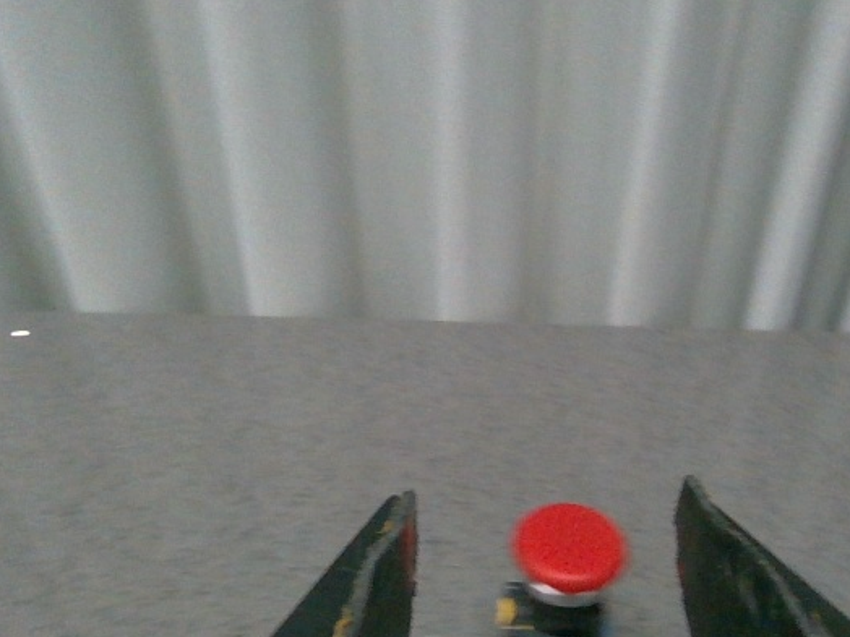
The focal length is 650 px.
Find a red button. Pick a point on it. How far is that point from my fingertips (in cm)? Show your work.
Where the fingertips would meet: at (533, 507), depth ≈ 10.2 cm
Red button: at (568, 547), depth ≈ 21.4 cm
Forward = object depth - fingertip depth = 21.4 - 10.2 = 11.2 cm
Right of the fingertips ≈ 2.2 cm
Down from the fingertips ≈ 3.7 cm
Total distance = √(forward² + right² + down²) = √(11.2² + 2.2² + 3.7²) = 12.0 cm
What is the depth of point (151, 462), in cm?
38.3
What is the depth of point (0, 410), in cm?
43.7
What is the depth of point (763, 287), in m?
0.53
